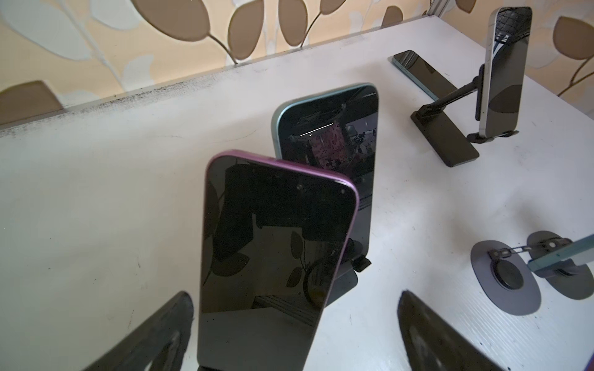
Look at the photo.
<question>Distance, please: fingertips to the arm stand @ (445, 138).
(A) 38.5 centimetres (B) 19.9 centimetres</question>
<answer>(A) 38.5 centimetres</answer>
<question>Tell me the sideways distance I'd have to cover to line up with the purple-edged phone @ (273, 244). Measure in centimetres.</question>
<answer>1.2 centimetres left</answer>
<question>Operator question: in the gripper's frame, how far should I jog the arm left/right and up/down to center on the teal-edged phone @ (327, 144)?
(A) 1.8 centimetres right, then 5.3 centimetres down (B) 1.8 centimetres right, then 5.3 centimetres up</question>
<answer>(B) 1.8 centimetres right, then 5.3 centimetres up</answer>
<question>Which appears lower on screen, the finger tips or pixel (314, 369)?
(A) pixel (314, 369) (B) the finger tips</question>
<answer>(A) pixel (314, 369)</answer>
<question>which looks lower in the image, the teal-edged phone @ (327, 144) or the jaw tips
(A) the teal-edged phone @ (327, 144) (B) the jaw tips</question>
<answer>(B) the jaw tips</answer>
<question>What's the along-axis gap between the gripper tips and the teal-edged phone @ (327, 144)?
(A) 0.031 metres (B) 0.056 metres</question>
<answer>(B) 0.056 metres</answer>
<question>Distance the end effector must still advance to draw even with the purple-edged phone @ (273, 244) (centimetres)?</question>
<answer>1.6 centimetres</answer>
